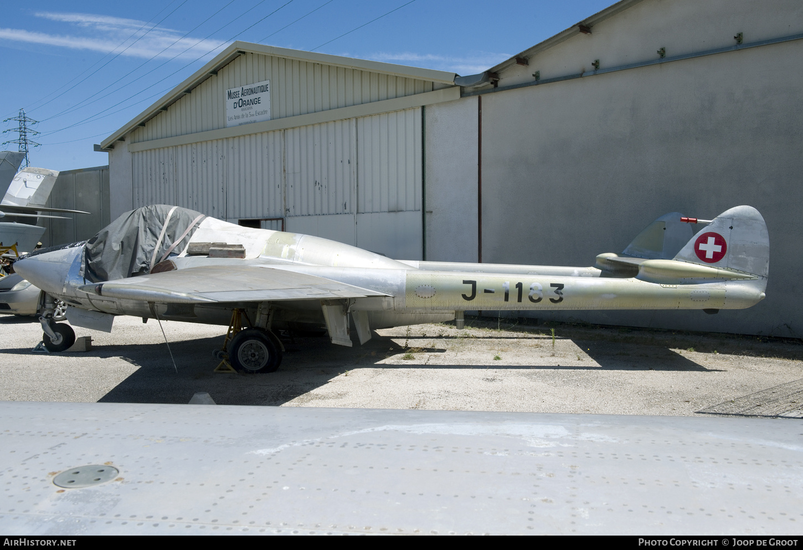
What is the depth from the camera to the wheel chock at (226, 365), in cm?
785.2
